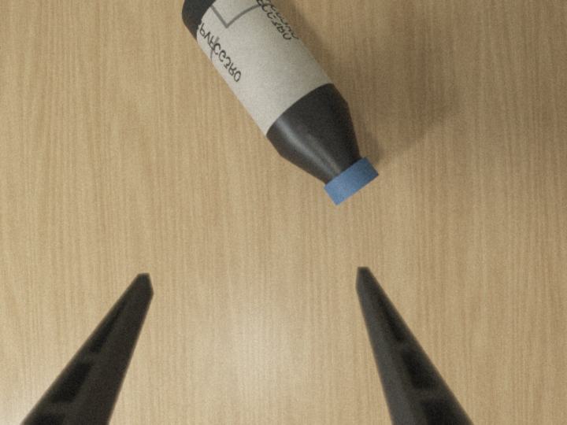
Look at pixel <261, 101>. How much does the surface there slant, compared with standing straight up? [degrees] 51
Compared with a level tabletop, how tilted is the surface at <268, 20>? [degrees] 33
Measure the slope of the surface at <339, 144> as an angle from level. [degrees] 27
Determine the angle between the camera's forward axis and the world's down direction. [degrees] 5
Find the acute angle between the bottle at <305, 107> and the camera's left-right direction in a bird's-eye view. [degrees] 54
